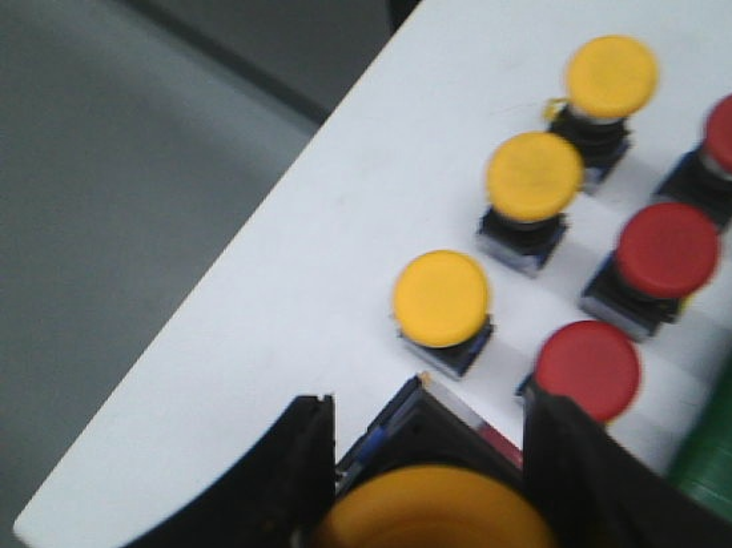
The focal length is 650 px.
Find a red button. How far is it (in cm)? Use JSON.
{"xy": [587, 365], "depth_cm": 23.7}
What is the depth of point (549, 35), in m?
0.364
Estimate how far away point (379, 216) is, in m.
0.341
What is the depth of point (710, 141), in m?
0.258
